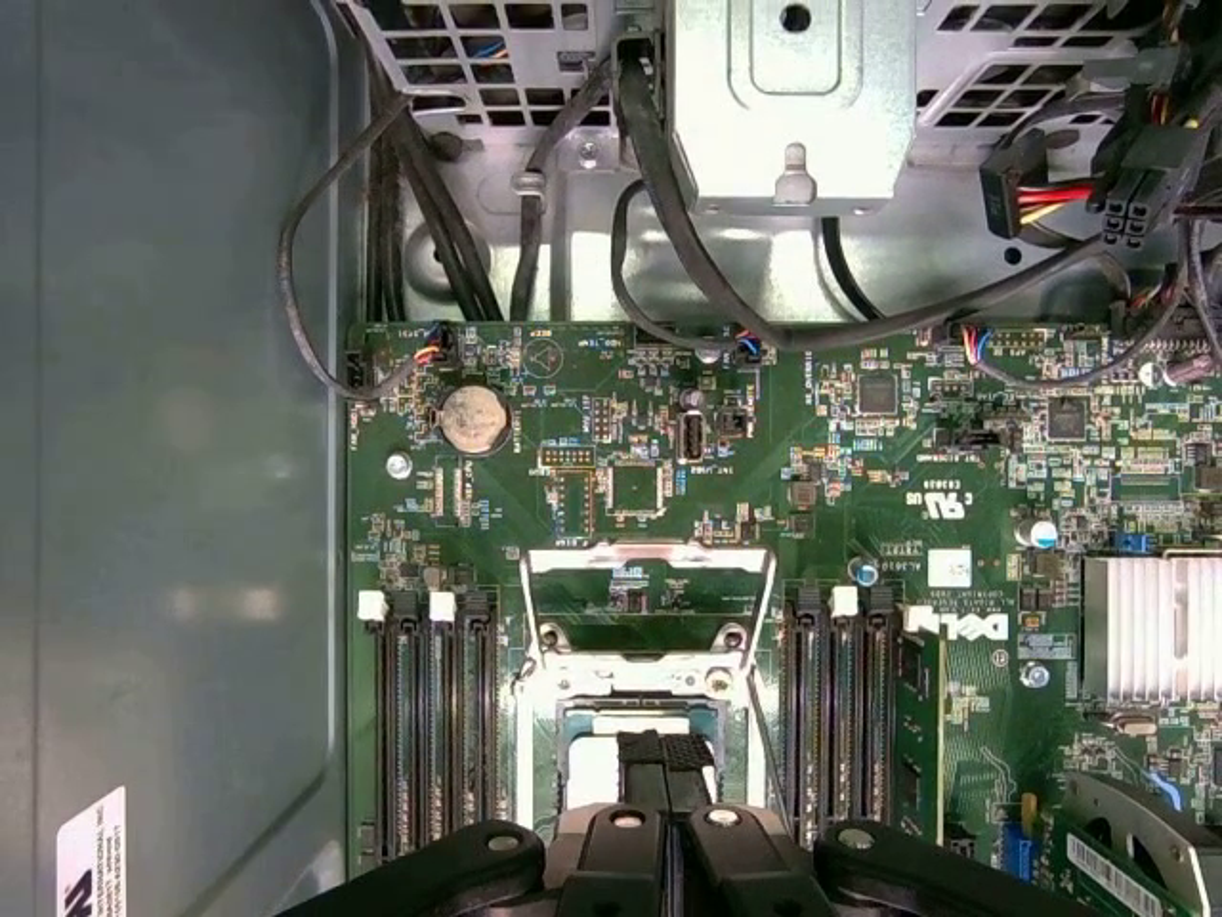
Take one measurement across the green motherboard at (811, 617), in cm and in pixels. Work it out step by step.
Actual size ≈ 22.0 cm
Endpoints: (352, 609), (1085, 622)
Size in the image = √((1085 − 352)² + (622 − 609)²) = 733 px
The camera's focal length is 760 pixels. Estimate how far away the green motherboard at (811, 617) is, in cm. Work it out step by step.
Distance from the camera = focal length × actual size / size in the image = 760 × 22.0 / 733 = 22.8 cm
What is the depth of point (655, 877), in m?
0.091
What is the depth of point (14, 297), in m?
0.106
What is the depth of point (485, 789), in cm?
23.0
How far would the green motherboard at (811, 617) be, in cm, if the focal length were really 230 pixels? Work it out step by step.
Distance from the camera = focal length × actual size / size in the image = 230 × 22.0 / 733 = 6.9 cm
